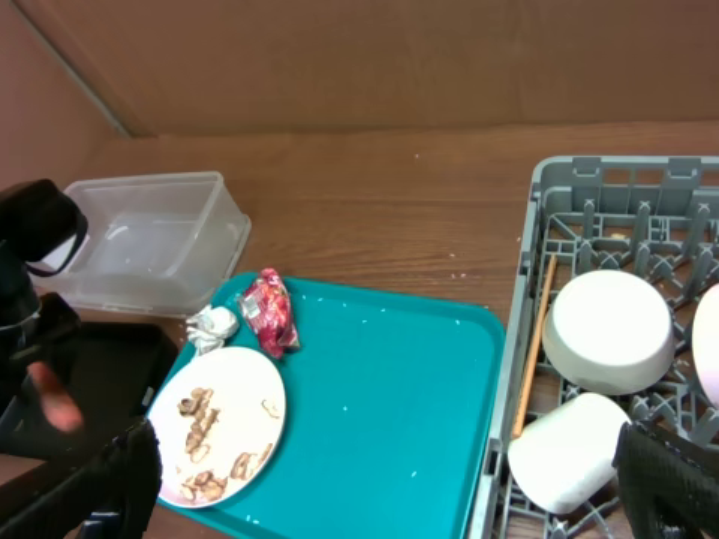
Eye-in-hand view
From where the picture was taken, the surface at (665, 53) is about 57.4 cm away.
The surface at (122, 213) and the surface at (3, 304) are 41.9 cm apart.
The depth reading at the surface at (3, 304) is 47.3 cm.
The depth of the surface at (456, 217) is 66.5 cm.
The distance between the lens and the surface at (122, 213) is 86.4 cm.
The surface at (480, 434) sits 48.5 cm from the camera.
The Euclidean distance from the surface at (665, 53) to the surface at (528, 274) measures 35.9 cm.
